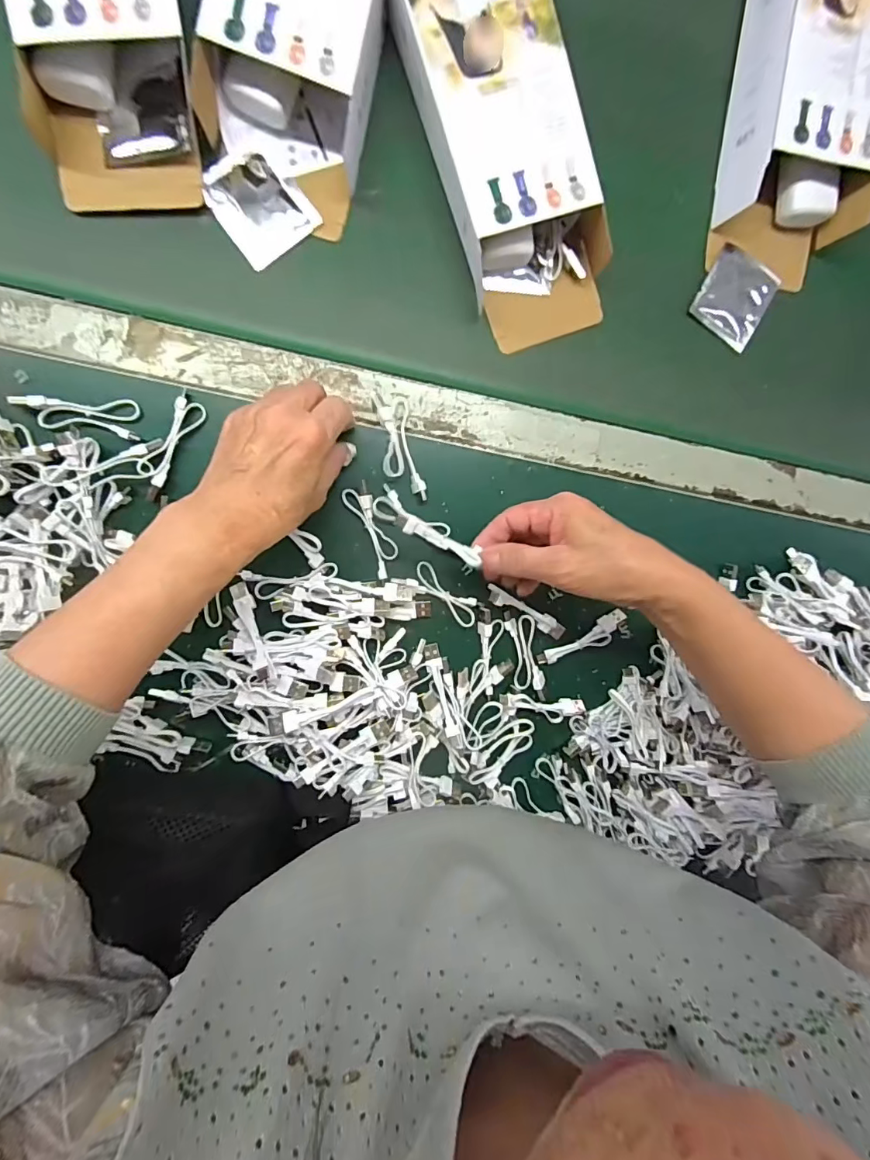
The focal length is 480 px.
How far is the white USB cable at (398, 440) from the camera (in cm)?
37.6
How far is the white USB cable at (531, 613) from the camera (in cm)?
39.8
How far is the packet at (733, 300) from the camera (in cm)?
41.4
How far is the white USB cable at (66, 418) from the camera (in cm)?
33.6
